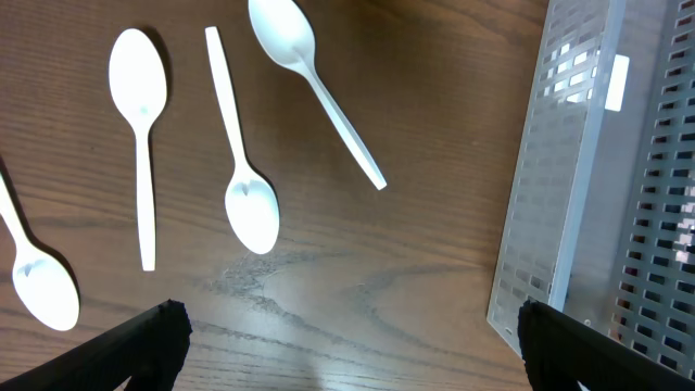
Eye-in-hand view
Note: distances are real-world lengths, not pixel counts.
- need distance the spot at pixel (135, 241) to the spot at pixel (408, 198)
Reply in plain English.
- It's about 8.1 inches.
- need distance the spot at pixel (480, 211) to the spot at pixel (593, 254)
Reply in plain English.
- It's about 4.2 inches.
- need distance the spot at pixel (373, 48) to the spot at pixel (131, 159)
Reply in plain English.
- It's about 7.7 inches.
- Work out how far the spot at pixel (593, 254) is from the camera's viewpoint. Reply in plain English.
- Looks like 11.6 inches.
